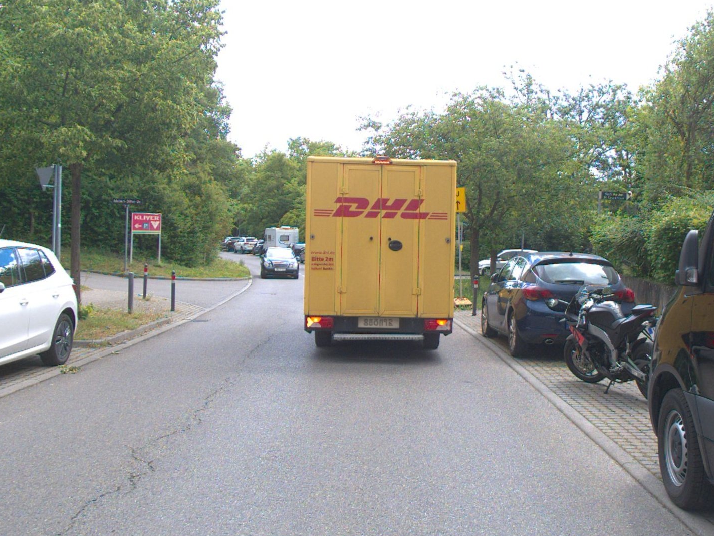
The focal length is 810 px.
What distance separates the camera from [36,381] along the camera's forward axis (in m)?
9.16

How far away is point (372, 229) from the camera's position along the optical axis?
10.9 metres

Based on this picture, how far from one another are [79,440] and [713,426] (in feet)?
15.6

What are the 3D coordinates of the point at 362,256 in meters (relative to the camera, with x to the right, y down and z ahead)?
(0.08, -0.14, 10.94)

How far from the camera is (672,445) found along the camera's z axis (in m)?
5.03

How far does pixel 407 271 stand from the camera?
10938 mm

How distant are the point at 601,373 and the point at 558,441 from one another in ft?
10.0

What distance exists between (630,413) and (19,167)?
34.1 ft

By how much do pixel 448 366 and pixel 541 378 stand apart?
1580 millimetres

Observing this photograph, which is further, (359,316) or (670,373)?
(359,316)

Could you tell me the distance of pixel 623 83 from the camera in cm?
4710

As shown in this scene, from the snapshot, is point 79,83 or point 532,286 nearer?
point 532,286

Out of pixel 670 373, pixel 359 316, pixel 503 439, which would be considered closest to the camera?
pixel 670 373

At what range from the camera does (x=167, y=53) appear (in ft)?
42.6

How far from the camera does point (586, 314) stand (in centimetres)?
894

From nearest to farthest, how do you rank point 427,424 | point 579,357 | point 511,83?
1. point 427,424
2. point 579,357
3. point 511,83

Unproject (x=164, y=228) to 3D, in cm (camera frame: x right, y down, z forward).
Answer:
(-829, -160, 3542)

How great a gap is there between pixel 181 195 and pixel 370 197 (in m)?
25.9

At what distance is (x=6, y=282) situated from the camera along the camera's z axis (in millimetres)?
8857

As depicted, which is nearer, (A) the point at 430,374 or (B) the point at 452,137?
(A) the point at 430,374

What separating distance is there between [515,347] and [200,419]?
5516 millimetres

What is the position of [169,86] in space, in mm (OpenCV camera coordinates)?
(-3112, -2873, 13613)

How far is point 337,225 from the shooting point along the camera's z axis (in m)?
10.9
